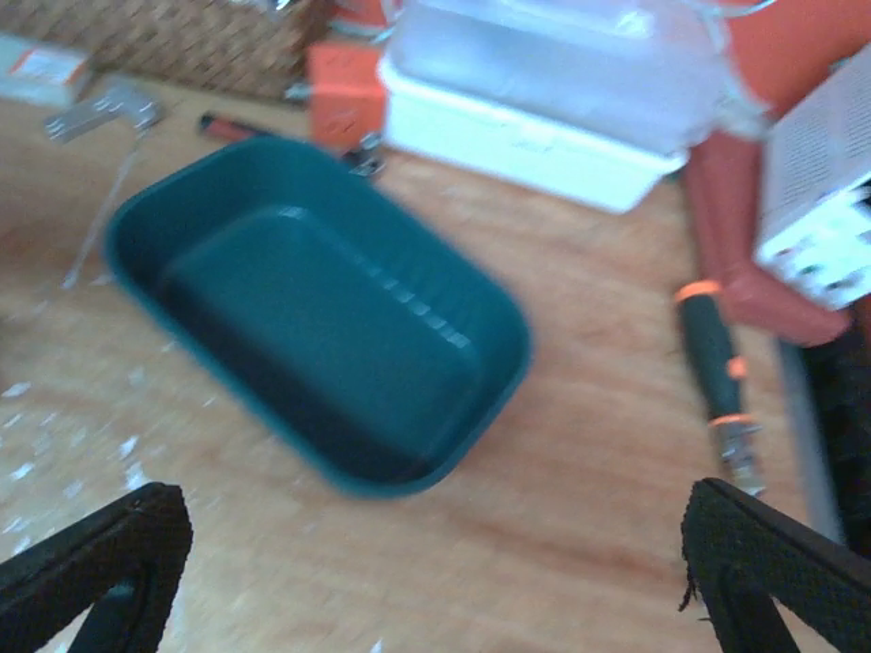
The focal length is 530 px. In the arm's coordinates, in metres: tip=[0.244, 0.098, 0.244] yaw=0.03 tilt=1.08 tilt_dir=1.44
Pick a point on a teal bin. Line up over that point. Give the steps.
Teal bin: pixel (358, 333)
Where the gripper would land: (327, 615)
Offset right in the image ≈ 0.002 m
Offset up in the image ≈ 0.173 m
Image right, in the arm's axes = (cos(yaw), sin(yaw)) = (cos(0.03), sin(0.03)) = (1.000, 0.030)
Image up, in the arm's axes = (-sin(yaw), cos(yaw)) = (-0.030, 1.000)
Move = offset right × image right + offset up × image up = 0.002 × (1.000, 0.030) + 0.173 × (-0.030, 1.000) = (-0.003, 0.173) m
Goal = tip + move = (0.244, 0.098) + (-0.003, 0.173) = (0.241, 0.271) m
Length of the move = √((-0.003)² + 0.173²) = 0.173 m
Lined up before the move (within 0.02 m)? 0.173 ≥ 0.02, so no
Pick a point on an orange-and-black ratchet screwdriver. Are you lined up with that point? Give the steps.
Orange-and-black ratchet screwdriver: pixel (717, 366)
Where the gripper would land: (327, 615)
Offset right in the image ≈ 0.272 m
Offset up in the image ≈ 0.170 m
Image right, in the arm's axes = (cos(yaw), sin(yaw)) = (cos(0.03), sin(0.03)) = (1.000, 0.030)
Image up, in the arm's axes = (-sin(yaw), cos(yaw)) = (-0.030, 1.000)
Move = offset right × image right + offset up × image up = 0.272 × (1.000, 0.030) + 0.170 × (-0.030, 1.000) = (0.267, 0.178) m
Goal = tip + move = (0.244, 0.098) + (0.267, 0.178) = (0.511, 0.276) m
Length of the move = √(0.267² + 0.178²) = 0.321 m
Lined up (within 0.02 m)? 0.321 ≥ 0.02, so no
